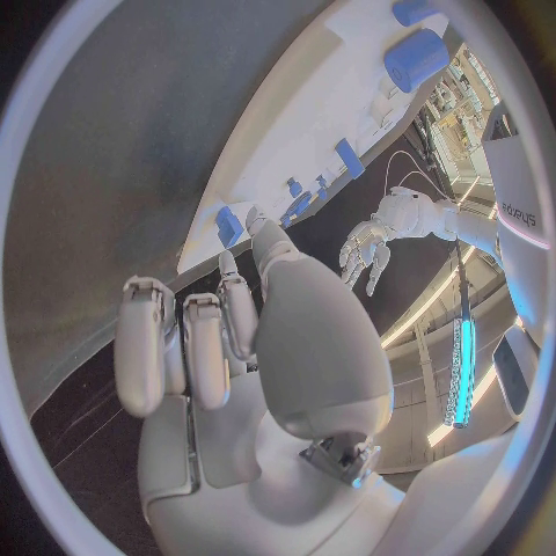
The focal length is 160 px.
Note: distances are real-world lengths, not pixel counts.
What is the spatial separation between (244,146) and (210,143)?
1.9 centimetres

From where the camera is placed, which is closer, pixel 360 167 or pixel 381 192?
pixel 360 167

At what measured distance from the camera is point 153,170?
0.06m

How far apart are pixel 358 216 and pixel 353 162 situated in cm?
77.5

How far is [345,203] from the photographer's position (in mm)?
768

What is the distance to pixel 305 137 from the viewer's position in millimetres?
95

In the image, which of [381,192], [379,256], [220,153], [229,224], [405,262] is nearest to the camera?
[220,153]

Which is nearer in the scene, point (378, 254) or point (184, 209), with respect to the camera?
point (184, 209)

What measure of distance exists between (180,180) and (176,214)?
28 millimetres

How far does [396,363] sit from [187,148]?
3.48 metres

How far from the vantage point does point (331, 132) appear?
10.9cm

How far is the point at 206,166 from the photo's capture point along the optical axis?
81mm

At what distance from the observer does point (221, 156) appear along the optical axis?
80mm

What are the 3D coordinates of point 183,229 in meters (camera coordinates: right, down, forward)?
(-0.074, -0.032, 0.116)

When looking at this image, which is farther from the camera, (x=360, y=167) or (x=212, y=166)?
(x=360, y=167)

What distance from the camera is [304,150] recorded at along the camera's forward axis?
4.42 inches

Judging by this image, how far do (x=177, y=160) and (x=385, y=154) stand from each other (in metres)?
0.93

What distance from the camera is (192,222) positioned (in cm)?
11.7

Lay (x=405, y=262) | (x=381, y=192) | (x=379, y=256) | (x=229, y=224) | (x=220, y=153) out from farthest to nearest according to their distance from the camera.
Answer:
(x=405, y=262)
(x=381, y=192)
(x=379, y=256)
(x=229, y=224)
(x=220, y=153)

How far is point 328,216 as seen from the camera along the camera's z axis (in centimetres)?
82.1

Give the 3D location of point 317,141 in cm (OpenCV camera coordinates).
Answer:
(3.9, -9.5, 11.3)

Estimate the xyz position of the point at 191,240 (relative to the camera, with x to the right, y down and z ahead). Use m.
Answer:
(-0.075, -0.028, 0.132)

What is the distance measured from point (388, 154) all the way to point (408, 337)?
315.8 centimetres
